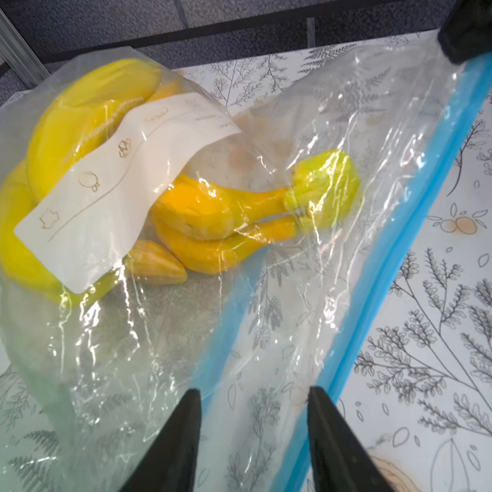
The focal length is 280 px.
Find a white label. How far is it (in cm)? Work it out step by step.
Pixel: (80, 229)
Opposite edges: (46, 267), (205, 99)
Apparent span = sqrt((205 - 46)**2 + (267 - 99)**2) = 231 px
Physical span ~ 13.0 cm
Distance = focal length * physical span / apparent span = 280 * 13.0 / 231 = 15.8 cm
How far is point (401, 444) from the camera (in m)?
0.129
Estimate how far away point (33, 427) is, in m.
0.168
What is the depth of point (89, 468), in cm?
15.0
